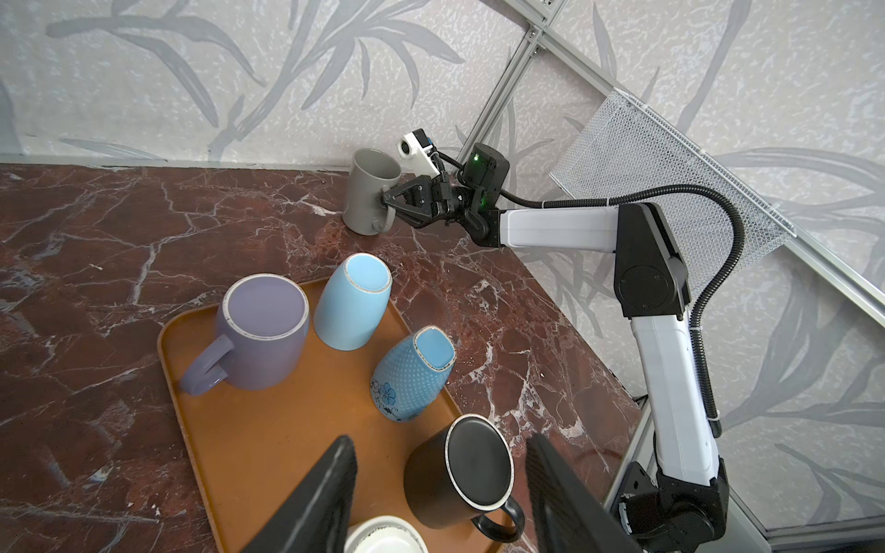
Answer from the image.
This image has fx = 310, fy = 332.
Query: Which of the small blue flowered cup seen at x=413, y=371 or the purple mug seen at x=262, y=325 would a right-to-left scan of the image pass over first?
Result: The small blue flowered cup
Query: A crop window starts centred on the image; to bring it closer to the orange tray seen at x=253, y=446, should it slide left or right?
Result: Left
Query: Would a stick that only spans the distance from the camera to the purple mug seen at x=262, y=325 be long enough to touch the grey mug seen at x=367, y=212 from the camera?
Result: No
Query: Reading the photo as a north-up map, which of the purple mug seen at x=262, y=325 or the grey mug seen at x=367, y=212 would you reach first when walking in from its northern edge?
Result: The grey mug
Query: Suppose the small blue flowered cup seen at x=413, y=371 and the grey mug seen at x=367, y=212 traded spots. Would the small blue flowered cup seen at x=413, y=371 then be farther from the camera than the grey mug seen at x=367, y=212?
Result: Yes
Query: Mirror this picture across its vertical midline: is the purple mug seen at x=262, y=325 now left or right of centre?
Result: Right
